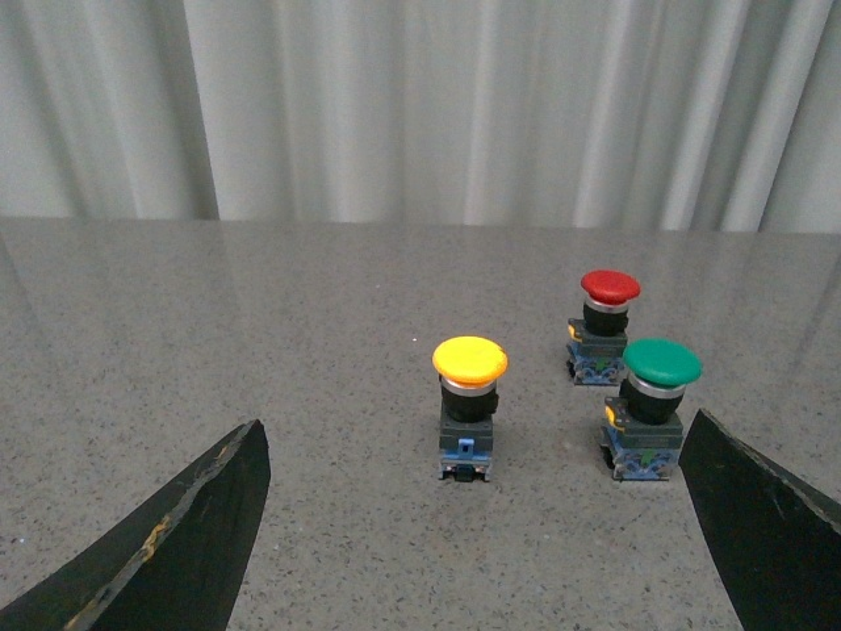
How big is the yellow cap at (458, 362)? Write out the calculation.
Physical span ≈ 3.8 cm
Opposite edges: (432, 362), (506, 362)
Span in pixels = 506 − 432 = 74 px
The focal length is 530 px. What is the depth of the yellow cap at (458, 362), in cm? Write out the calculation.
Distance from the camera = focal length × physical span / span in pixels = 530 × 3.8 / 74 = 27.2 cm
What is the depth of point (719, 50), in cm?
57.8
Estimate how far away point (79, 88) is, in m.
0.642
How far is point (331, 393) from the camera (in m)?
0.370
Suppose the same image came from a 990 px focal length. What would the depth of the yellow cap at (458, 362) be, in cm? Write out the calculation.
Distance from the camera = focal length × physical span / span in pixels = 990 × 3.8 / 74 = 50.8 cm
